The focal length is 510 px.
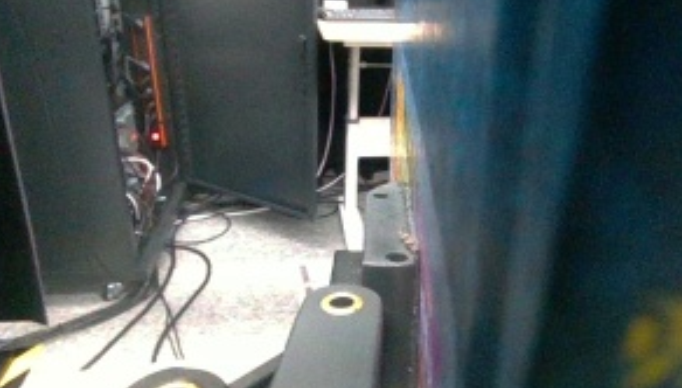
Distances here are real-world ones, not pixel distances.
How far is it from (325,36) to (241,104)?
1.645ft

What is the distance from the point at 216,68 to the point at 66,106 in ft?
1.763

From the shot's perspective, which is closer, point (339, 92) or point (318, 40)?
point (318, 40)

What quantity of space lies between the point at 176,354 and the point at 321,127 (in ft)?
2.906

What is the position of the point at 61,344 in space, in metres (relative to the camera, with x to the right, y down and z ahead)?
(-0.704, 0.382, 1.323)

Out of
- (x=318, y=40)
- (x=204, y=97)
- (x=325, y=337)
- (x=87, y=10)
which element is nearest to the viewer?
(x=325, y=337)

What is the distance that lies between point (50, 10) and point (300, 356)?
1320 mm

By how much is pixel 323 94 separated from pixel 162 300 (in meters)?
0.840

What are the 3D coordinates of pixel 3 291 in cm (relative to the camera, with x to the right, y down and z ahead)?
(-76.5, 22.1, 119.6)

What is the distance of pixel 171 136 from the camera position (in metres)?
1.865

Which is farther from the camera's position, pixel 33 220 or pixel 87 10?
pixel 33 220

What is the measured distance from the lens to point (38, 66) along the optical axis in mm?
1196

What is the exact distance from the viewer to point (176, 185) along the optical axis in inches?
74.04

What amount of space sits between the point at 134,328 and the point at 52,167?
0.467 metres

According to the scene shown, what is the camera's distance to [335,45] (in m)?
1.693

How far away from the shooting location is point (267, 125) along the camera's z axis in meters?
1.660

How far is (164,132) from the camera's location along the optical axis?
1846mm

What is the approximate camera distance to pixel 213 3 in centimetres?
158.6

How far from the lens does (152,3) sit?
65.53 inches

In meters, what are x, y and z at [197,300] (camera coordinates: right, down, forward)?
(-0.416, 0.311, 1.505)

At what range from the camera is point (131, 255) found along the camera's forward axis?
1.452 m

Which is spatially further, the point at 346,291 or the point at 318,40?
the point at 318,40

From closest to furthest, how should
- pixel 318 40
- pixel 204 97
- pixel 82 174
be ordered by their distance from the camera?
pixel 82 174, pixel 318 40, pixel 204 97
